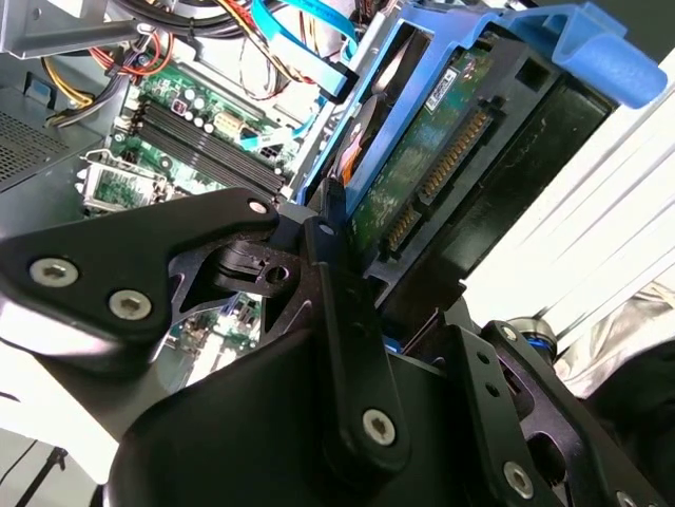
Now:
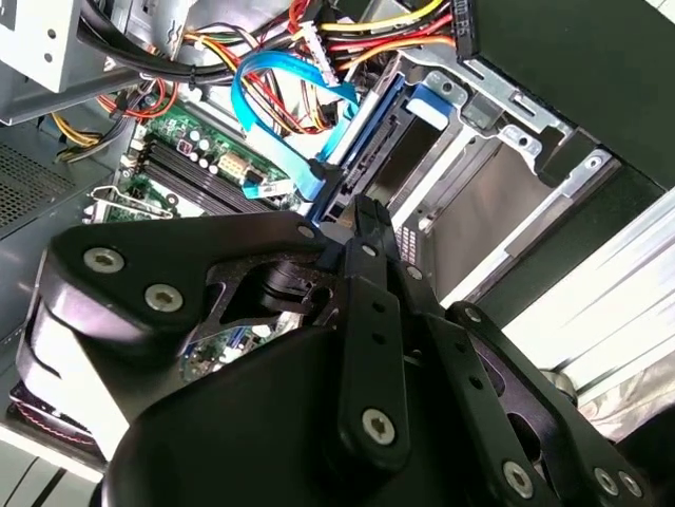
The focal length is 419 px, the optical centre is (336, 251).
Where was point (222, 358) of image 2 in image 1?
[216, 328]
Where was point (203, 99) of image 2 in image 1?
[196, 60]
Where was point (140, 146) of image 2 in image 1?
[135, 105]
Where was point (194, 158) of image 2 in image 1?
[189, 118]
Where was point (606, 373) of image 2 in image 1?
[581, 316]
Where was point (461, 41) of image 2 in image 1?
out of view
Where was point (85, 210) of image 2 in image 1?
[78, 174]
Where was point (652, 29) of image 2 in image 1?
out of view
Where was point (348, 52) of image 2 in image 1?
out of view
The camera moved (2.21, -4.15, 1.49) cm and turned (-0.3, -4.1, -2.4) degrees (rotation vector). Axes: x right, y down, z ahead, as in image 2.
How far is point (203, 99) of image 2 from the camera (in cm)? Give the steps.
Match in image 1: (196, 60)
Lens distortion: small
Corrected for the turn = (196, 60) rotated by (0.3, 4.1, 2.4) degrees = (236, 56)
Parallax in y = 56 - 99 = -43 px
Pixels from centre = 56 - 251 = -195 px
Depth = (focal length * move down - pixels from centre * move ahead) / parallax = (419 * (-4.15) - (-195) * 1.49) / (-43) = (-1738.85 - (-290.55)) / (-43) = -1448.3 / (-43) = 33.7 cm
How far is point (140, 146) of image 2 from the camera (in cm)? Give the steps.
Match in image 1: (135, 105)
Lens distortion: small
Corrected for the turn = (135, 105) rotated by (0.3, 4.1, 2.4) degrees = (176, 100)
Parallax in y = 100 - 146 = -46 px
Pixels from centre = 100 - 251 = -151 px
Depth = (focal length * move down - pixels from centre * move ahead) / parallax = (419 * (-4.15) - (-151) * 1.49) / (-46) = (-1738.85 - (-224.99)) / (-46) = -1513.86 / (-46) = 32.9 cm
